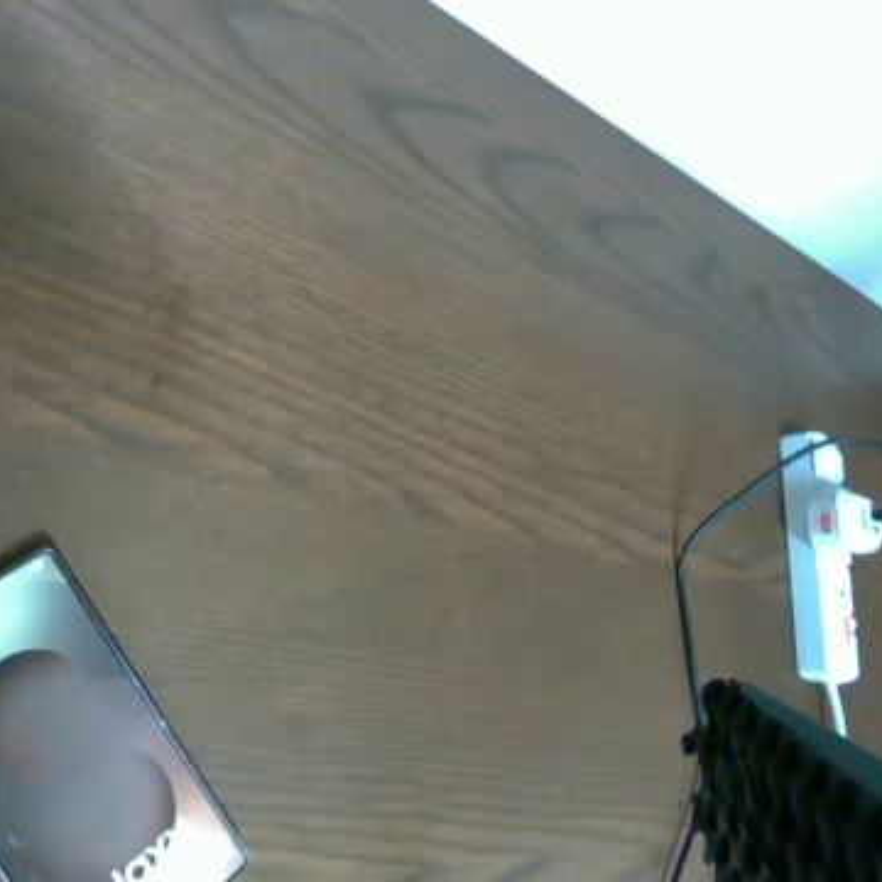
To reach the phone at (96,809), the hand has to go left.
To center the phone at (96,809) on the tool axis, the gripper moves 10 centimetres to the left and 20 centimetres down.
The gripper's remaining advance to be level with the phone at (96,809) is 15 centimetres.
